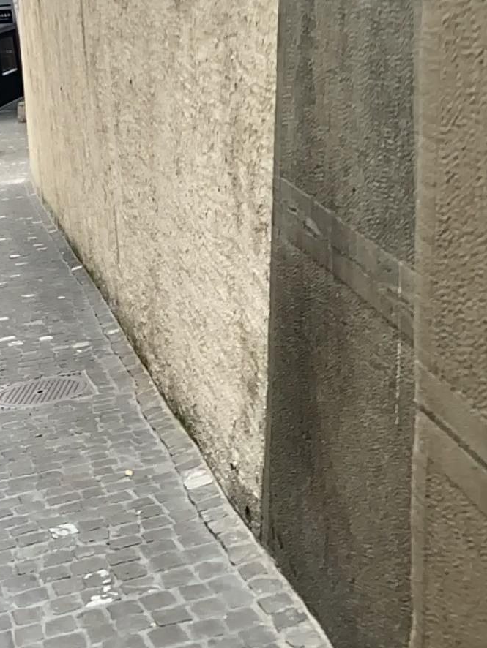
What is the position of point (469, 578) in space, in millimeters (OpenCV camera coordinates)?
(291, 329, 1512)

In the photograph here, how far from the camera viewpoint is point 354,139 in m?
2.17

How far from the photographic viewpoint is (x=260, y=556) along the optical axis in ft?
11.2

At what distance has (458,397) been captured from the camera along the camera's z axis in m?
1.49

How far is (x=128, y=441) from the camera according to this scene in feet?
15.4

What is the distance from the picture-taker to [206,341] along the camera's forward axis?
3.89 metres

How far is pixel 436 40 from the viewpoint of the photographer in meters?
1.40

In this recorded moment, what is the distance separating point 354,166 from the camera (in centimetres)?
219

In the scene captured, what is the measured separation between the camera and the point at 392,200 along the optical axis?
6.63 ft

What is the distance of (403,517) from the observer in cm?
223

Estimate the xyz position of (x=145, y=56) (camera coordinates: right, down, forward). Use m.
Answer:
(-0.39, -1.07, 4.69)

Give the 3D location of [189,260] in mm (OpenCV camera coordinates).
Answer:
(-188, -221, 4030)
